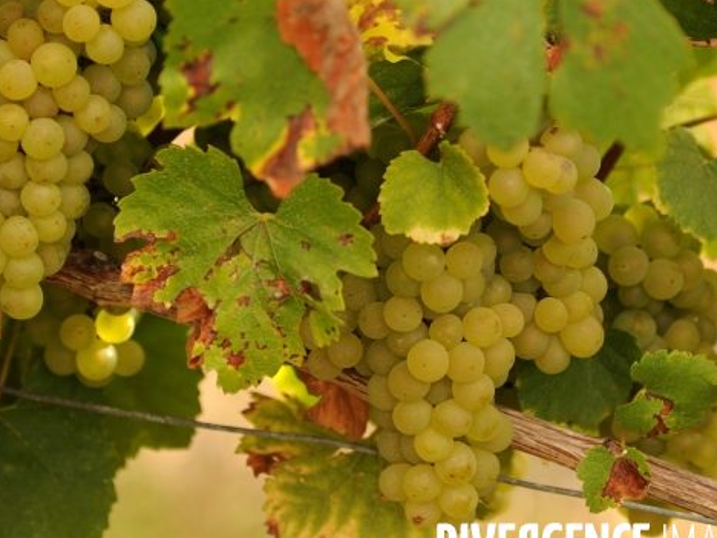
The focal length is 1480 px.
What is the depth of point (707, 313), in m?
0.64
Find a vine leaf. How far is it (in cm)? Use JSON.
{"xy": [241, 259], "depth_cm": 52.1}
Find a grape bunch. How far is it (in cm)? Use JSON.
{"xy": [432, 367], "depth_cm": 52.7}
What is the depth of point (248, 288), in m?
0.52
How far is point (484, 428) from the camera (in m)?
0.54
